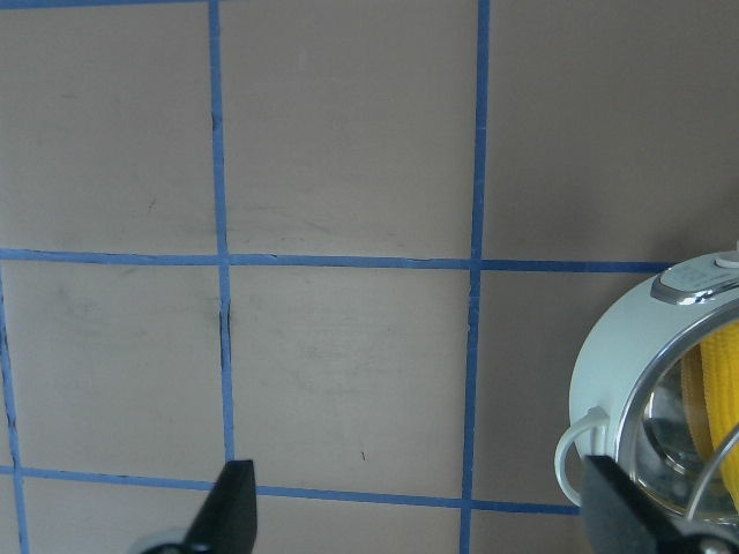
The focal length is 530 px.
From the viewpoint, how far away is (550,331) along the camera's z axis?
19.46 inches

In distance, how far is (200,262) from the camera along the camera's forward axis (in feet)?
1.708

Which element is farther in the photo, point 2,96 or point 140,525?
point 140,525

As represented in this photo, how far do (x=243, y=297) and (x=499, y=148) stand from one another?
0.913 ft

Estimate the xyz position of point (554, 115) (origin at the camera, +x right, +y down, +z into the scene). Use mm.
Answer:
(157, -140, 466)

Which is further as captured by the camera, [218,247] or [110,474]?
[110,474]

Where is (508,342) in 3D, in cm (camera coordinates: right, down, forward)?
(12.5, 6.2, 50.0)

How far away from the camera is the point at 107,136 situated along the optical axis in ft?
1.681

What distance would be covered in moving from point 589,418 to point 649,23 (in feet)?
1.083

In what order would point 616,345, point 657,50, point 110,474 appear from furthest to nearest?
1. point 110,474
2. point 657,50
3. point 616,345

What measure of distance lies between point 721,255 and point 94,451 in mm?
614

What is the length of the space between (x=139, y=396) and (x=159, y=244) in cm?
16.1

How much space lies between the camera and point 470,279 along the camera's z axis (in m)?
0.495

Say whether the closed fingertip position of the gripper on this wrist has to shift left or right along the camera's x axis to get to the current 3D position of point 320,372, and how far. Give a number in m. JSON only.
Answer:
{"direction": "left", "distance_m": 0.065}

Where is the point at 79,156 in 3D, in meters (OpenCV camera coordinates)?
(-0.287, -0.117, 0.518)

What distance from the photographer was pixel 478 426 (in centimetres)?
51.5

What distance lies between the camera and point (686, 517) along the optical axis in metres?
0.411

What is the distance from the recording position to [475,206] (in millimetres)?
485

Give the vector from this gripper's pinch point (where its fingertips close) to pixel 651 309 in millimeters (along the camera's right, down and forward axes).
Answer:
(194, -33, 236)

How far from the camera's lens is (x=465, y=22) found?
1.517ft

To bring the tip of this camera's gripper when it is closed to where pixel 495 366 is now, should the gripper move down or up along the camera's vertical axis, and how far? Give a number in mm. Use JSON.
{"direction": "down", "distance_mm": 27}

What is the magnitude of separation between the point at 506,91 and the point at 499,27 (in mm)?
54

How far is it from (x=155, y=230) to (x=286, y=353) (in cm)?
17.6

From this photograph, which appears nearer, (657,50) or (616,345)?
(616,345)

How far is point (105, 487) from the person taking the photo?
57.0 centimetres

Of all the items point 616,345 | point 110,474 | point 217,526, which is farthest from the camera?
point 110,474

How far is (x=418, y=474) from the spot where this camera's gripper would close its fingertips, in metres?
0.395
